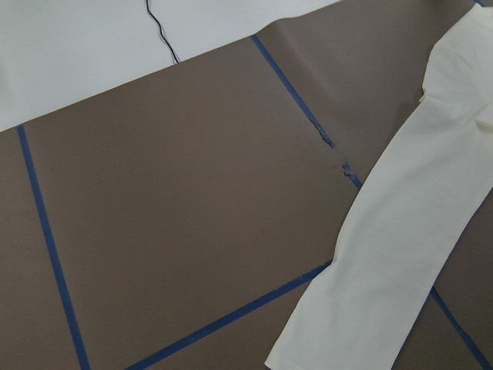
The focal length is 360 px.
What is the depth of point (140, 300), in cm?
43.6
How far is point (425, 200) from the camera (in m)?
0.480
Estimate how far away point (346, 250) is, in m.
0.453
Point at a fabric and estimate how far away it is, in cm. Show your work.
Location: (430, 180)
Endpoints: (367, 181), (461, 231)
Size in the image = √((461 - 367)² + (231 - 181)²) = 106 px
True size ≈ 13.4 cm
Depth = focal length · true size / size in the image = 360 · 13.4 / 106 = 45.5 cm
